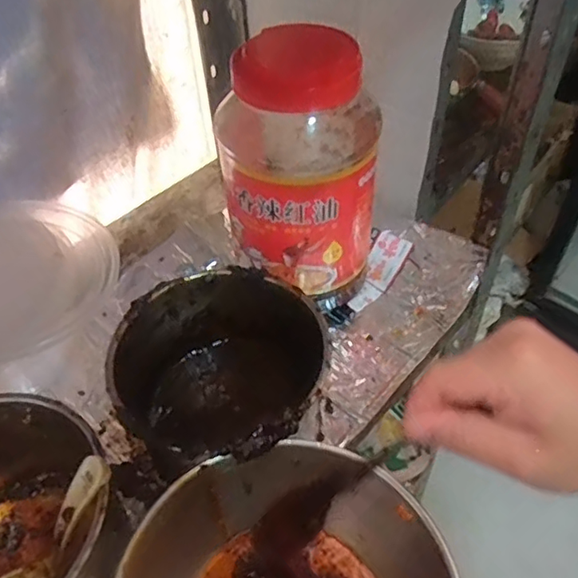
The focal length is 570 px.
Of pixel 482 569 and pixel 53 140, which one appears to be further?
pixel 482 569

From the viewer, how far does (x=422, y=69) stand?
531 millimetres

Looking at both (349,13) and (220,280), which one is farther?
(349,13)

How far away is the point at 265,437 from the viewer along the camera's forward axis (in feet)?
1.130

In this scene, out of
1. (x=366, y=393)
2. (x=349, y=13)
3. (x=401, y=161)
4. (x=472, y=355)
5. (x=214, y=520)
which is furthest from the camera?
(x=401, y=161)

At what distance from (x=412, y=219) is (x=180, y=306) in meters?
0.303

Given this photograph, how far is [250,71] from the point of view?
1.383 ft

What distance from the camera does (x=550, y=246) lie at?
1.385 meters

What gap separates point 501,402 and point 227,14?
21.11 inches

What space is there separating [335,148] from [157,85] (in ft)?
0.757

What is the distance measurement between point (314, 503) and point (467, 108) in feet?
1.974

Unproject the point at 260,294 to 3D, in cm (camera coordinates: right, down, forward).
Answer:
(-2.2, 0.5, 44.7)

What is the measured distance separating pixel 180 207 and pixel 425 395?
0.462 meters

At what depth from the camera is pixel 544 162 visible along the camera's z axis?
3.606 ft

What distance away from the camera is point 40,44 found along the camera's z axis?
0.509 metres

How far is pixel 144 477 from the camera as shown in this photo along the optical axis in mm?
442

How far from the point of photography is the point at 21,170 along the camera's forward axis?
559 millimetres

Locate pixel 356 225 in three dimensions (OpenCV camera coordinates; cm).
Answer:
(6.0, -5.7, 50.7)

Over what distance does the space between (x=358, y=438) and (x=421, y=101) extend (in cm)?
32.4

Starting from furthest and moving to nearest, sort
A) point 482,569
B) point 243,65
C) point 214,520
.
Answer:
point 482,569 → point 243,65 → point 214,520

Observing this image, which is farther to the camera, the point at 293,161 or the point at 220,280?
the point at 293,161

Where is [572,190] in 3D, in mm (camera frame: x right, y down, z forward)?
(632, -220, 1267)

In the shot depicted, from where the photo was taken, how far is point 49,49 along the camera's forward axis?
1.703 feet
